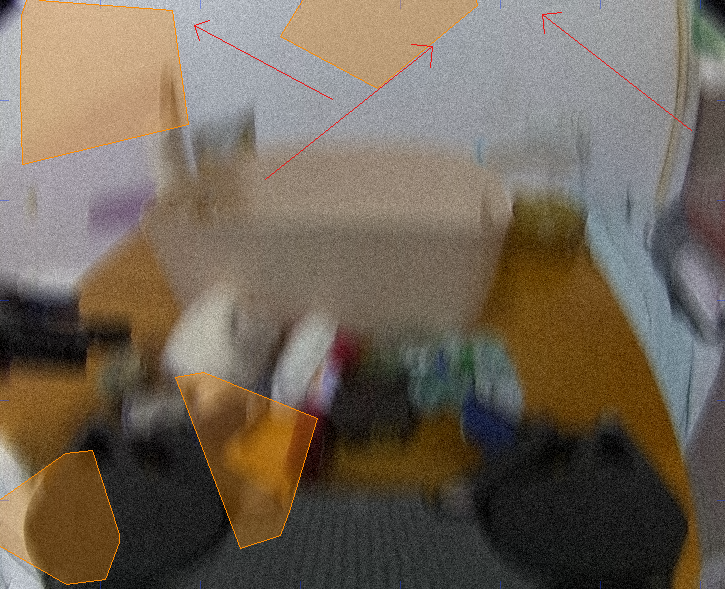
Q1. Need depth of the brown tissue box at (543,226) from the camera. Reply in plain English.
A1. The depth at the brown tissue box at (543,226) is 34.0 cm.

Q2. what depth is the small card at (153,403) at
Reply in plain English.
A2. The camera is separated from the small card at (153,403) by 21.9 cm.

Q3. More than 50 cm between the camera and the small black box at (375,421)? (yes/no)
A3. no

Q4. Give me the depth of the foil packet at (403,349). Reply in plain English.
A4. The depth of the foil packet at (403,349) is 21.9 cm.

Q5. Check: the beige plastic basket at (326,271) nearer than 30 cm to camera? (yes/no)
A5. yes

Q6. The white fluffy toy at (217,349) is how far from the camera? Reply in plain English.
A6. The depth at the white fluffy toy at (217,349) is 19.0 cm.

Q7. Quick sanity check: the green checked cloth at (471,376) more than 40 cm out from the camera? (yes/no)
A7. no

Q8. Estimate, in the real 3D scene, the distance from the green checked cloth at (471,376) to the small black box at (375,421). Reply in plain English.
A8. Straight-line distance, the green checked cloth at (471,376) to the small black box at (375,421): 6.5 cm.

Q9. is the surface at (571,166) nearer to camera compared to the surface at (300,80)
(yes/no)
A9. yes

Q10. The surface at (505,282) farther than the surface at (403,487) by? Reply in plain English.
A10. Taking the surface at (403,487) as the reference, the surface at (505,282) is farther away by 15.5 cm.

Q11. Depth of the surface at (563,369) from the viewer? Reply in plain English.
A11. The surface at (563,369) has a depth from the camera of 25.1 cm.

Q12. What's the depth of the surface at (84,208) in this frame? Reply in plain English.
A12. The image puts the surface at (84,208) at a depth of 73.4 cm.

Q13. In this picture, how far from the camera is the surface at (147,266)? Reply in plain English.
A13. The surface at (147,266) sits 40.4 cm from the camera.

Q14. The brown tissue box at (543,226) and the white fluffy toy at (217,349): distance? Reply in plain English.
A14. The 3D distance between the brown tissue box at (543,226) and the white fluffy toy at (217,349) comes to 35.6 cm.

